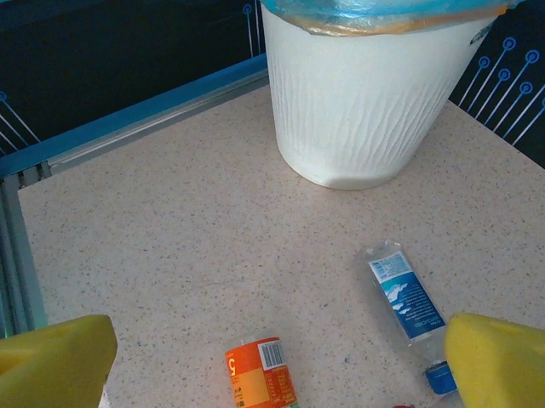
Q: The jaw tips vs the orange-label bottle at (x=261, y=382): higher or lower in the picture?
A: In the picture, the jaw tips appear higher than the orange-label bottle at (x=261, y=382).
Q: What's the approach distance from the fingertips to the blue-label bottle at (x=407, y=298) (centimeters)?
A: About 20.2 centimeters, forward only.
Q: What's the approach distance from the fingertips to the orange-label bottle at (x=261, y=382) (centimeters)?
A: About 13.3 centimeters, forward only.
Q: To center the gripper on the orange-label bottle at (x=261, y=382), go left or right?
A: That's left.
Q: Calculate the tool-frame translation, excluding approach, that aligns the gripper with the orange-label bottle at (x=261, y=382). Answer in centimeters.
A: It's 1.4 centimeters left and 20.6 centimeters down.
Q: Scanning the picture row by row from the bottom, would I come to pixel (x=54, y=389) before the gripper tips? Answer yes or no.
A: Yes.
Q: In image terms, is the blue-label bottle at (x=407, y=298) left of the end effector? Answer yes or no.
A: no
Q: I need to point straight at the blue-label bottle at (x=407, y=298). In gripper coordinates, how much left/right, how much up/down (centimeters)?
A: You'd move 13.7 centimeters right and 16.7 centimeters down.
